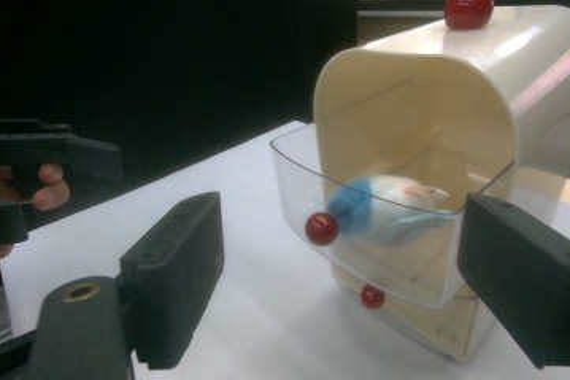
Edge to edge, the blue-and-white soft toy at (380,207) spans 1.4 inches.
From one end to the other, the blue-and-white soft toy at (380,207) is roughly 2.2 inches.
